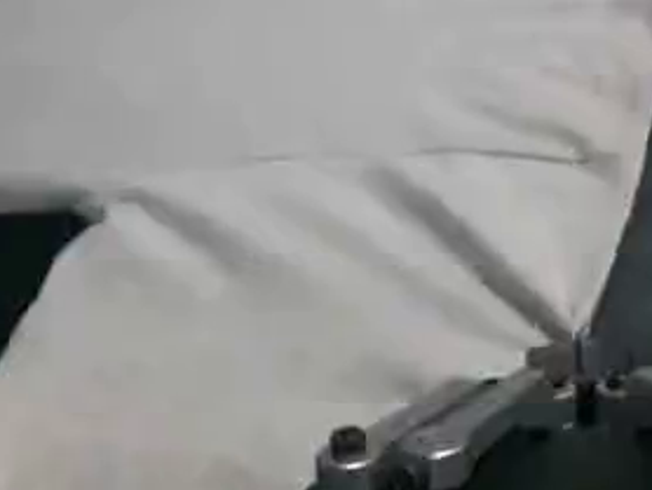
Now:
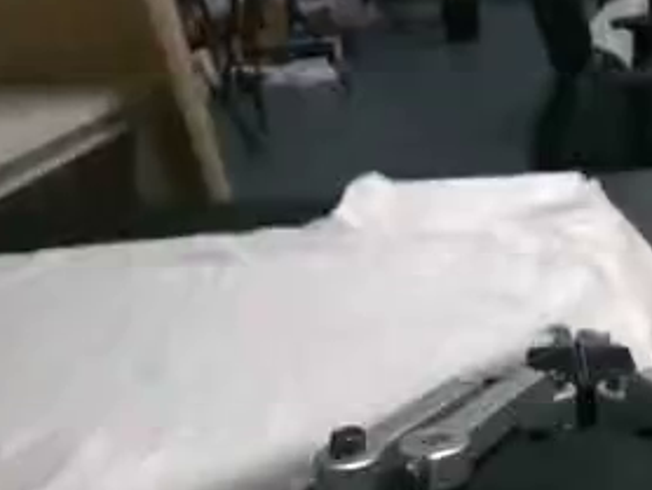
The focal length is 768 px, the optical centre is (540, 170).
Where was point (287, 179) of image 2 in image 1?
out of view
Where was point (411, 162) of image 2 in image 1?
out of view
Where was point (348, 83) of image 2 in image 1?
out of view
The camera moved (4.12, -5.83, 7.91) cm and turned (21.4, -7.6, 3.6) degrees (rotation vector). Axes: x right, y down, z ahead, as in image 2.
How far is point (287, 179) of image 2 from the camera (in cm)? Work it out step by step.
Same point in image 1: out of view, so can't triangulate
Depth: about 324.1 cm
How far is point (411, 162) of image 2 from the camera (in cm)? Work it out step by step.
Same point in image 1: out of view, so can't triangulate
Depth: about 326.2 cm
